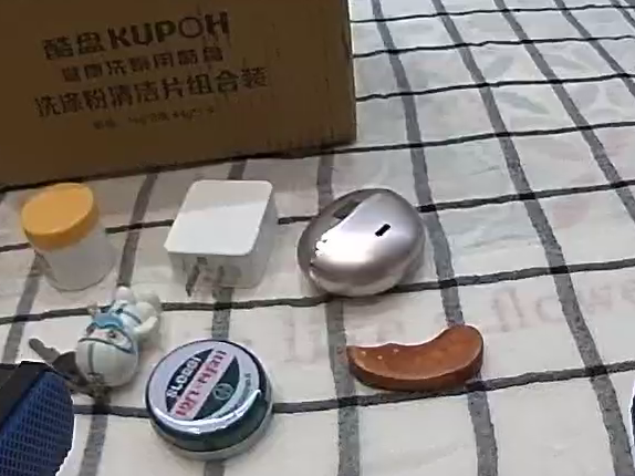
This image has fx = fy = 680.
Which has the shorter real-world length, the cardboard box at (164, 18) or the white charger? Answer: white charger
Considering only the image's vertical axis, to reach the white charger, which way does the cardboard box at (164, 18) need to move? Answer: down
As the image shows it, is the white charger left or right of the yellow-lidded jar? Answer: right
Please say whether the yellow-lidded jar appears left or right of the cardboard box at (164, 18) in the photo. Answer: left
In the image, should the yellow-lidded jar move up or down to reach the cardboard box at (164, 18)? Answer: up
